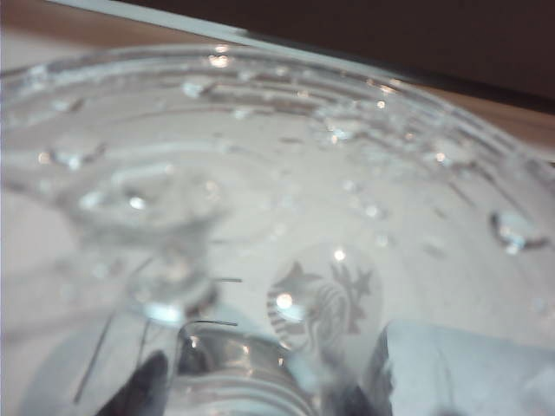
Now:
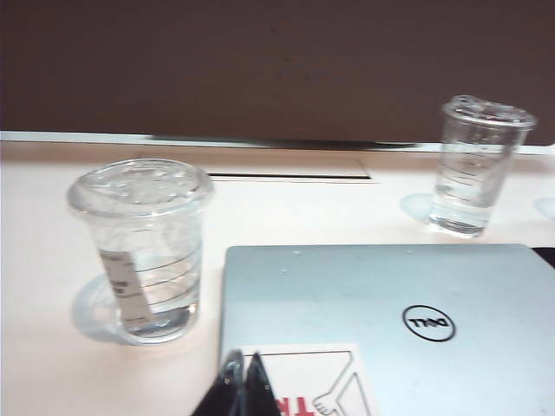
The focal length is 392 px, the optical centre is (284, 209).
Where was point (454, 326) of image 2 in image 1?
out of view
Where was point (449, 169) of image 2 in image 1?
out of view
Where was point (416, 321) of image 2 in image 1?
out of view
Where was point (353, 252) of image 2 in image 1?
out of view
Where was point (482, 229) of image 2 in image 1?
out of view
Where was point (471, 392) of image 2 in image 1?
out of view
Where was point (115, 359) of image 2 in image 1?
out of view
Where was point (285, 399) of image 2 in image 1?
out of view
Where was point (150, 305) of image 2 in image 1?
out of view
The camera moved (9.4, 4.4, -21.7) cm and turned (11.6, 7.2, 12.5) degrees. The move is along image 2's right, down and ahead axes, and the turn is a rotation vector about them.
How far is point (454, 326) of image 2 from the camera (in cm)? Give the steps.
Match in image 1: out of view, so can't triangulate
Depth by eye: about 31.5 cm
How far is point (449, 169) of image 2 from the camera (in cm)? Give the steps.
Match in image 1: out of view, so can't triangulate
Depth by eye: about 46.0 cm
